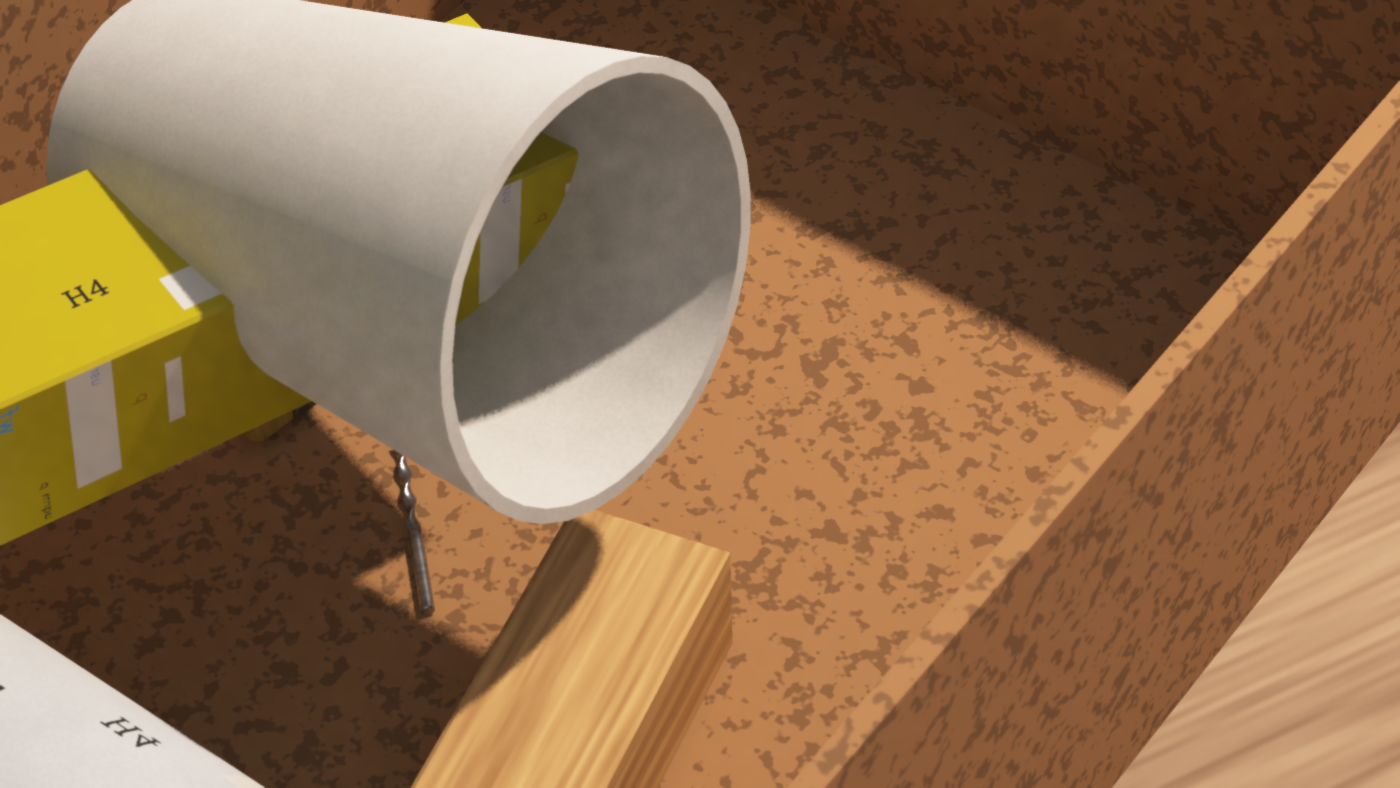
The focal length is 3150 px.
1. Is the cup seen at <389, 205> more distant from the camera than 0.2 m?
Yes.
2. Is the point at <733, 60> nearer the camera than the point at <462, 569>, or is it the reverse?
The point at <462, 569>.
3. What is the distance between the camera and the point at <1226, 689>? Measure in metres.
0.648 m.
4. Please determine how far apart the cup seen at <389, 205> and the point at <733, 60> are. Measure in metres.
0.241 m.
